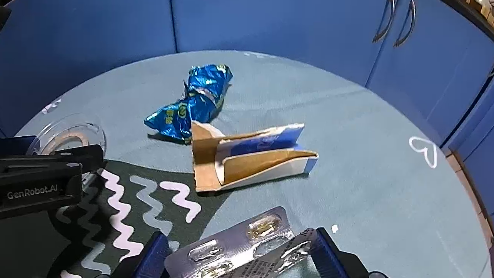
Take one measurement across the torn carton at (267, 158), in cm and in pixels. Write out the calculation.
Real size ~ 8.3 cm
Endpoints: (192, 157), (317, 159)
Size in the image = sqrt((317 - 192)**2 + (159 - 157)**2) = 125 px
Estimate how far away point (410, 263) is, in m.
0.13
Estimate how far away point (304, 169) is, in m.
0.16
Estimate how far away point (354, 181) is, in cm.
16.5
